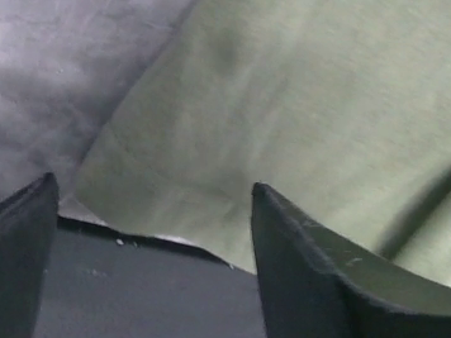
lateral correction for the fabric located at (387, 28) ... right
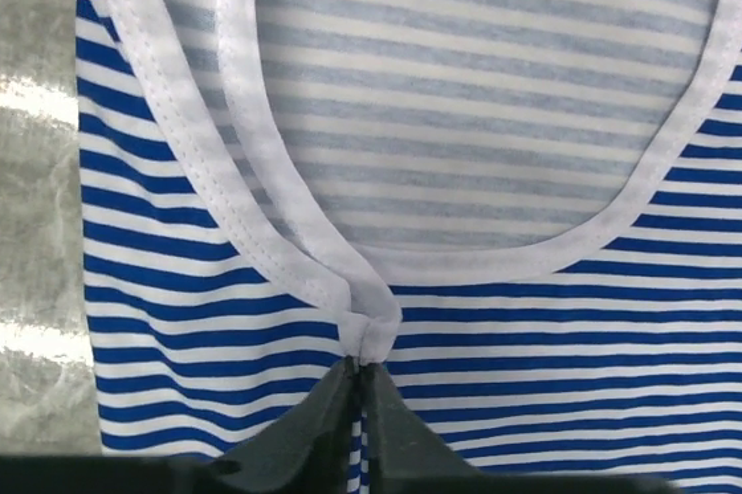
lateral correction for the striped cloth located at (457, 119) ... right
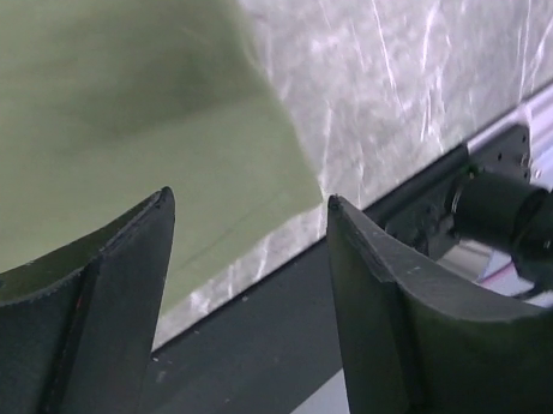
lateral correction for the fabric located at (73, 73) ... left
